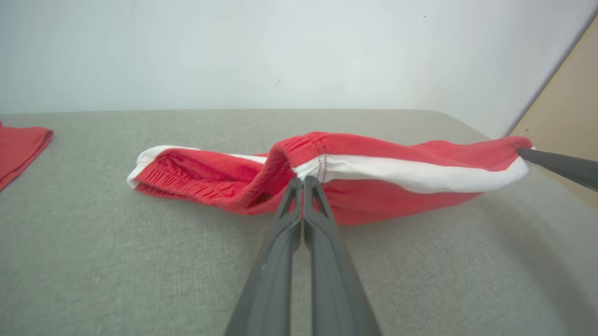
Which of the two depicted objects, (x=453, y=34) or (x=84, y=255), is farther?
(x=453, y=34)

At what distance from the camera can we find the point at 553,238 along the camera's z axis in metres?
0.289

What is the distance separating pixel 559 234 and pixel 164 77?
715mm

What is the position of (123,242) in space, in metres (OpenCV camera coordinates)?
(-0.135, 0.049, 0.168)

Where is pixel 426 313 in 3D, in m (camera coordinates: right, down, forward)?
(0.101, 0.110, 0.181)

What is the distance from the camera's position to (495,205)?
12.36 inches

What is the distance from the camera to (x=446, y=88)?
2.493ft

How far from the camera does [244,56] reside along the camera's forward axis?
0.490 m

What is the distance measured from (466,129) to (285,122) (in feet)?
1.567

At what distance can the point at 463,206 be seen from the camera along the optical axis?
0.293m

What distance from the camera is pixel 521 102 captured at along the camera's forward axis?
97.9cm

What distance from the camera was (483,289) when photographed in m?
0.210

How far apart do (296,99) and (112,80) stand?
0.395 m

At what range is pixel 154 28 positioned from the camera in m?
0.405

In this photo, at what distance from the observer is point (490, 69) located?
0.779m

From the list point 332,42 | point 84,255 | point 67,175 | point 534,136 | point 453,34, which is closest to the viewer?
point 84,255

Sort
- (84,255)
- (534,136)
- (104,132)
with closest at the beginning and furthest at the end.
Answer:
(84,255), (104,132), (534,136)

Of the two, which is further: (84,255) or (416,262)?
(416,262)

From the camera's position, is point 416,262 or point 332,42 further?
point 332,42

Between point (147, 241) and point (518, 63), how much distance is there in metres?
1.228

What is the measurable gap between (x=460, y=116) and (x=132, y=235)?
3.484 feet

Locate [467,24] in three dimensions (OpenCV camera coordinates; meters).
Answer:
(0.478, -0.447, 0.638)

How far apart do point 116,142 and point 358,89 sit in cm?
58.0
